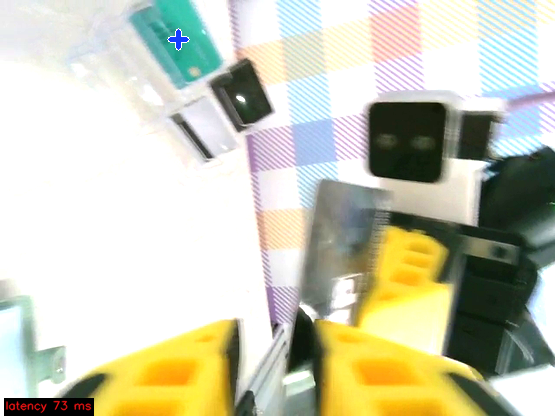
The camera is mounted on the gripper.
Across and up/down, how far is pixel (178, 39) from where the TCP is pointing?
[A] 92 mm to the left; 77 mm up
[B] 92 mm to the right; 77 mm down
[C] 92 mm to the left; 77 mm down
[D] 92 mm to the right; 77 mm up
[A]

